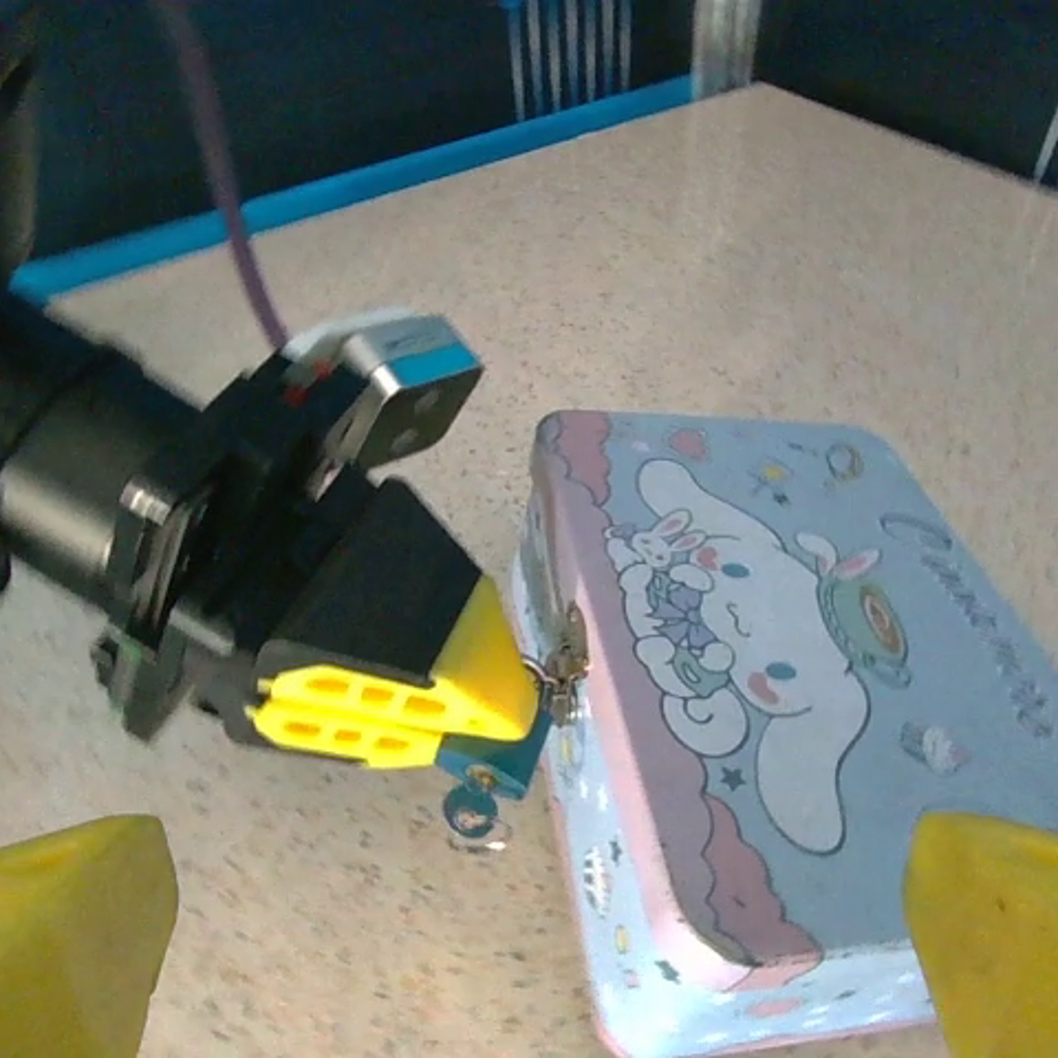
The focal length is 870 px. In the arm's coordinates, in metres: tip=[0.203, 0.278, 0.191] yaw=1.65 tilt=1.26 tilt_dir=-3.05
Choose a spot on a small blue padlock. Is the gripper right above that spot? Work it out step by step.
Small blue padlock: at (519, 757)
Spot straight below the gripper: below the image
Gap right in the image ≈ -0.007 m
Gap up in the image ≈ 0.076 m
Image right, in the arm's axes = (cos(yaw), sin(yaw)) = (cos(1.65), sin(1.65)) = (-0.079, 0.997)
Image up, in the arm's axes = (-sin(yaw), cos(yaw)) = (-0.997, -0.079)
Move = gap right × image right + gap up × image up = -0.007 × (-0.079, 0.997) + 0.076 × (-0.997, -0.079) = (-0.075, -0.013) m
Target = tip + move = (0.203, 0.278) + (-0.075, -0.013) = (0.128, 0.265) m
Length of the move = √((-0.075)² + (-0.013)²) = 0.076 m
Lined up (within 0.02 m)? 0.076 ≥ 0.02, so no
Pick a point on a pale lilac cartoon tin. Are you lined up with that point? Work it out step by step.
Pale lilac cartoon tin: at (810, 706)
Spot straight below the gripper: below the image
Gap right in the image ≈ 0.068 m
Gap up in the image ≈ 0.086 m
Image right, in the arm's axes = (cos(yaw), sin(yaw)) = (cos(1.65), sin(1.65)) = (-0.079, 0.997)
Image up, in the arm's axes = (-sin(yaw), cos(yaw)) = (-0.997, -0.079)
Move = gap right × image right + gap up × image up = 0.068 × (-0.079, 0.997) + 0.086 × (-0.997, -0.079) = (-0.091, 0.061) m
Target = tip + move = (0.203, 0.278) + (-0.091, 0.061) = (0.112, 0.339) m
Length of the move = √((-0.091)² + 0.061²) = 0.110 m
Lined up (within 0.02 m)? 0.110 ≥ 0.02, so no
